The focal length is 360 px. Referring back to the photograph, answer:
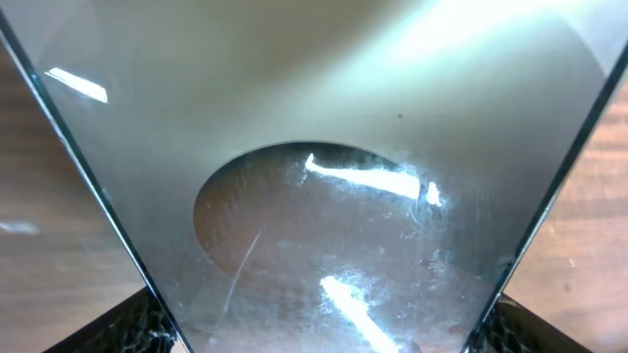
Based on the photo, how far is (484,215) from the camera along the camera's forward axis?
64 mm

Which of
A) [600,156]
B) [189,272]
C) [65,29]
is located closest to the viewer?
[65,29]

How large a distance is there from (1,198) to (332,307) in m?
0.07

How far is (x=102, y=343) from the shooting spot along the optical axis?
0.217 ft

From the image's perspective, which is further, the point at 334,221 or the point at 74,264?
the point at 74,264

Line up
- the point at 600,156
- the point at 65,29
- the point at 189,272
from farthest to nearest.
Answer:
the point at 600,156
the point at 189,272
the point at 65,29

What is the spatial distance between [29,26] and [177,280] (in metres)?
0.05

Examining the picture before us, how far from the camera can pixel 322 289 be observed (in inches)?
2.95

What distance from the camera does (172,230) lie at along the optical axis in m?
0.07

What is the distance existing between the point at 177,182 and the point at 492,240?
0.191 ft

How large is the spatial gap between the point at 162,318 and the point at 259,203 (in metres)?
0.04

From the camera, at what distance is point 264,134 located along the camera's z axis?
0.06 m

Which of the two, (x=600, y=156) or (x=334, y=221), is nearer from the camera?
(x=334, y=221)

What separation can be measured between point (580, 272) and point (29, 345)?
0.22 metres

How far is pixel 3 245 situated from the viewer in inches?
3.54

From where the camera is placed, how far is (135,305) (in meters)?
0.08

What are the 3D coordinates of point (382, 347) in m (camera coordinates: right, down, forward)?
(0.016, 0.041, 0.085)

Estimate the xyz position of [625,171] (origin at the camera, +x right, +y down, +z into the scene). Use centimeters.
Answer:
(9.4, -0.1, 10.5)

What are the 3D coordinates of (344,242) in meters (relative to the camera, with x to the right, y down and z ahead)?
(0.006, 0.012, 0.068)

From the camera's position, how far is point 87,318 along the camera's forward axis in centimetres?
12.4

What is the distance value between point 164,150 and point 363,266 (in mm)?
42

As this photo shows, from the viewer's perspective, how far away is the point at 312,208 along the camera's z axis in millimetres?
65

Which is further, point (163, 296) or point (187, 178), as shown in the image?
point (163, 296)
